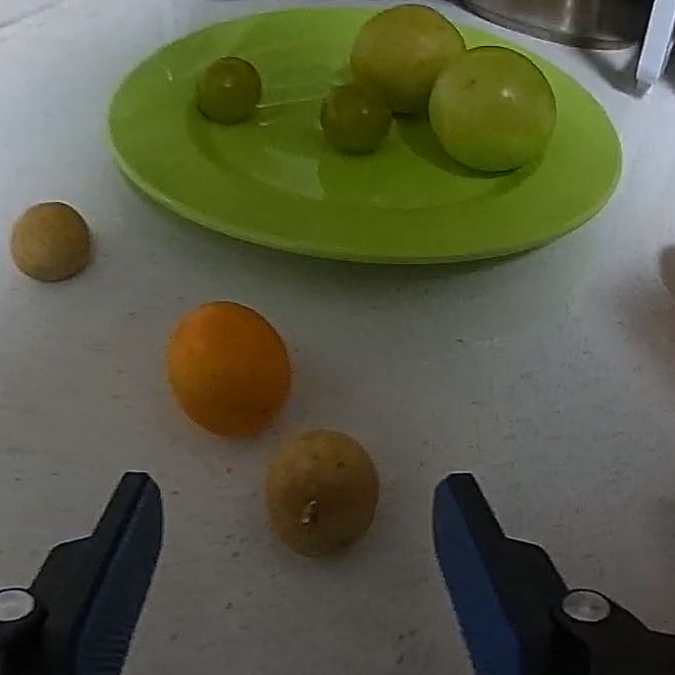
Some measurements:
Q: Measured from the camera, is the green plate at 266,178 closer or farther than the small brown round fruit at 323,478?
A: farther
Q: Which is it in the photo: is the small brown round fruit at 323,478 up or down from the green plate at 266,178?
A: down
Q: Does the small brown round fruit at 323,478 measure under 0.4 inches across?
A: no
